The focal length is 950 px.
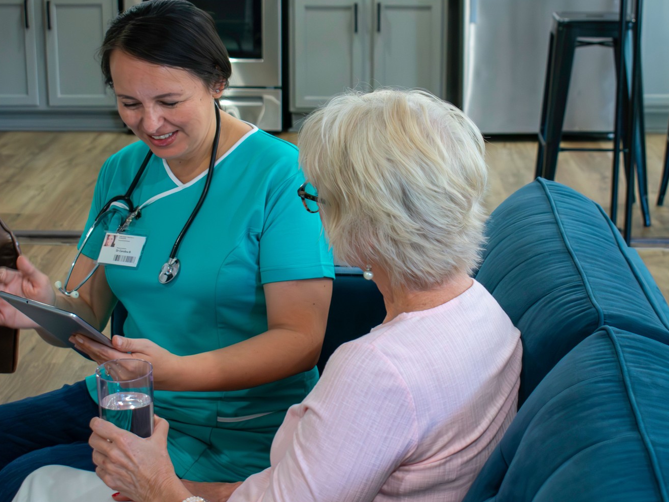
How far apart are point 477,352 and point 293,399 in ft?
1.71

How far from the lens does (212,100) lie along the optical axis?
154 cm

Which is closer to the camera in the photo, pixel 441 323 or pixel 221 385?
pixel 441 323

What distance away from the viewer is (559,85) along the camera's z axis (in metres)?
3.74

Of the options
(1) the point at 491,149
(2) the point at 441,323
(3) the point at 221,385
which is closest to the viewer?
(2) the point at 441,323

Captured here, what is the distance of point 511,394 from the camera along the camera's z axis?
1.15 m

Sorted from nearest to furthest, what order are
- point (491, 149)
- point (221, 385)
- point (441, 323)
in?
point (441, 323)
point (221, 385)
point (491, 149)

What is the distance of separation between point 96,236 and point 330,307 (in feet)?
1.52

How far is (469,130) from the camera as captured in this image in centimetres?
110

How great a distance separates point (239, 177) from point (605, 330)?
0.66 metres

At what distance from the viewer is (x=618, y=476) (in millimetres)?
789

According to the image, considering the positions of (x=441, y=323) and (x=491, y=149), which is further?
(x=491, y=149)

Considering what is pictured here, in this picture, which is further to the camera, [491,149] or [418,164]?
[491,149]

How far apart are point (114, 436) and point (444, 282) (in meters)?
0.44

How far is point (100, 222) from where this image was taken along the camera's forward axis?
1626 millimetres

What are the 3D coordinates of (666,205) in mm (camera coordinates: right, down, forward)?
(1478, -201, 4195)

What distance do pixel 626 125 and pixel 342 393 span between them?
3.48 m

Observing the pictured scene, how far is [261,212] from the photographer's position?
1.45 m

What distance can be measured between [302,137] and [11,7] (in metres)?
4.67

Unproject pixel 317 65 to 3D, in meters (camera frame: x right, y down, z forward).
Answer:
(-0.09, -1.05, 5.34)

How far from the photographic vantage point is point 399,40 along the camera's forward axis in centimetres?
527

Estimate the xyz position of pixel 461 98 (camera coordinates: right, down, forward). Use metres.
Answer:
(0.71, -0.86, 5.32)

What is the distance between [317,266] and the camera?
1.43m
